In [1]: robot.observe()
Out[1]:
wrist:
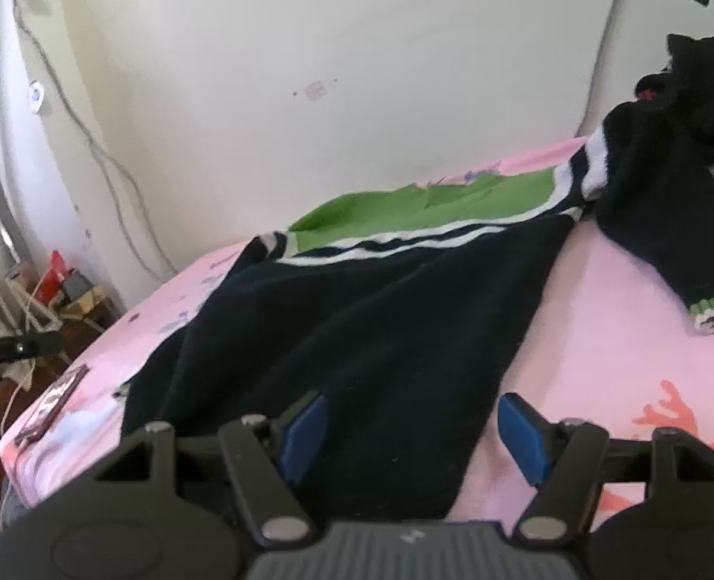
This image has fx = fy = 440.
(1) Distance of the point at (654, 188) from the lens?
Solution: Looks like 25.2 centimetres.
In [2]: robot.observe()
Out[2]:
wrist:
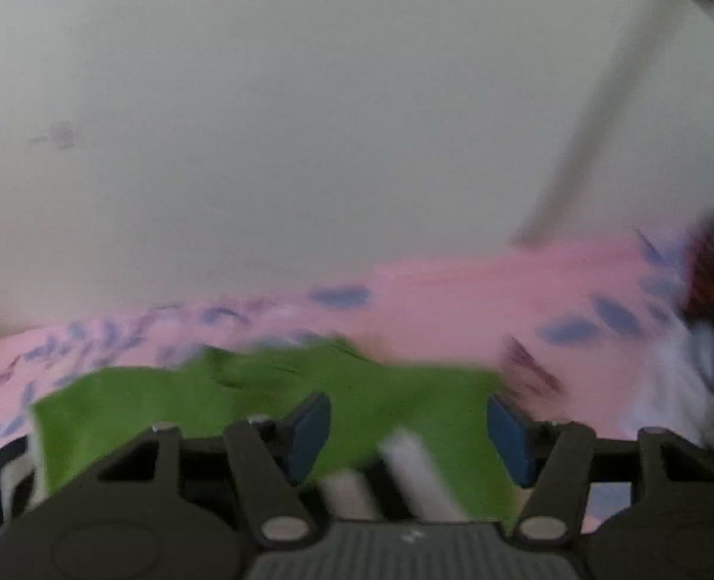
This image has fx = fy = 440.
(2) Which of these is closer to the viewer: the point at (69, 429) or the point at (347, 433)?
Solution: Closer: the point at (347, 433)
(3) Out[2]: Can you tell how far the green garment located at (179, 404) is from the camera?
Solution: 28.5 centimetres or so.
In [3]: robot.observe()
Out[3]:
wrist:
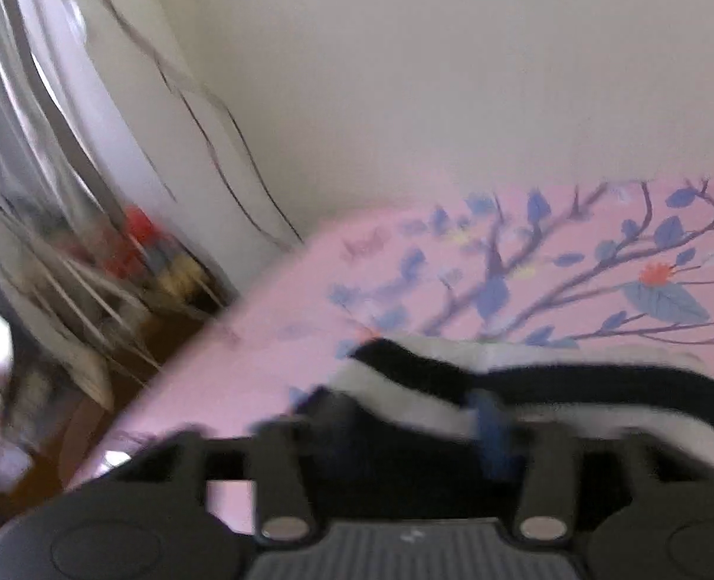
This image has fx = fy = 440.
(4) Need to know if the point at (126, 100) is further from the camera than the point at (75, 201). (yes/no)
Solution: No
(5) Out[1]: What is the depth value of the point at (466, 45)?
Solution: That's 50.2 centimetres.
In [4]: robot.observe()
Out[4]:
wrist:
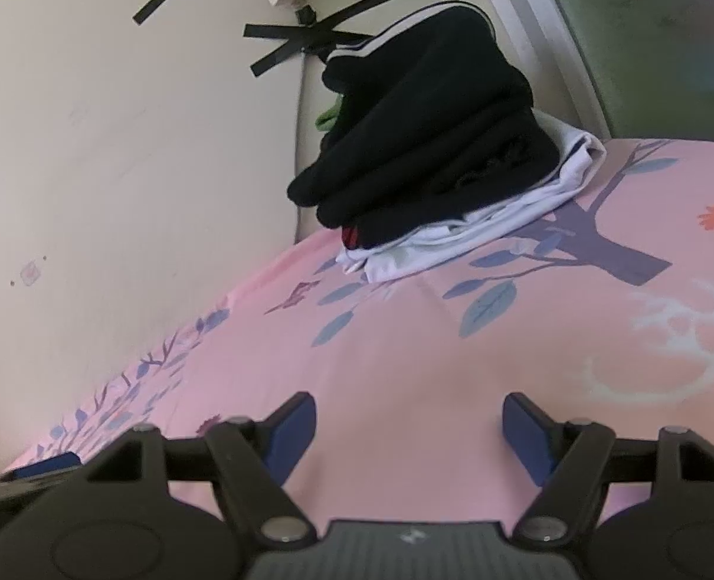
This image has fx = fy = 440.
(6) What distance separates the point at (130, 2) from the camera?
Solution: The camera is 41.6 centimetres from the point at (130, 2).
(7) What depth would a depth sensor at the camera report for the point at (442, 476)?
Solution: Approximately 14.5 centimetres.
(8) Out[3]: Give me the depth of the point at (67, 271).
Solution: About 63.4 centimetres from the camera.
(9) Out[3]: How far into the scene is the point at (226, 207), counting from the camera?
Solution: Estimated at 70.4 centimetres.
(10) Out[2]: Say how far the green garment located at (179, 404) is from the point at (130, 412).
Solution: Approximately 4.8 centimetres.
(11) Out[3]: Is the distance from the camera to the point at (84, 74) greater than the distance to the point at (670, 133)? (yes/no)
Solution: Yes
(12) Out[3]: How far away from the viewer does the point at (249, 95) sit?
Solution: Estimated at 59.4 centimetres.
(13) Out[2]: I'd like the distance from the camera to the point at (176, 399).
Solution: That's 28.9 centimetres.
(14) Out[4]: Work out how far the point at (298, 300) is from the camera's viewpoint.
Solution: About 42.0 centimetres from the camera.
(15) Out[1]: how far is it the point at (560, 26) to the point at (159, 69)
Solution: Approximately 71.9 centimetres.
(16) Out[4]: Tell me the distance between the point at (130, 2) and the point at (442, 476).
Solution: It comes to 60.7 centimetres.
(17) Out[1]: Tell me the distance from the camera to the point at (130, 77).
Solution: I'd say 76.7 centimetres.
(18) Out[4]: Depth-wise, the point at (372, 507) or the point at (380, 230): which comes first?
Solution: the point at (372, 507)
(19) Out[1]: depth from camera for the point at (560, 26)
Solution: Close to 43.6 centimetres.
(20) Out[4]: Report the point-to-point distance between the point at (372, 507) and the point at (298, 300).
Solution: I'd say 28.6 centimetres.
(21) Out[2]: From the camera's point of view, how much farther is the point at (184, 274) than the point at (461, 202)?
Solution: 9.0 centimetres more distance.
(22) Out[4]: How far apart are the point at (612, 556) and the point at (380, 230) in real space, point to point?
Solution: Around 28.9 centimetres, point to point.
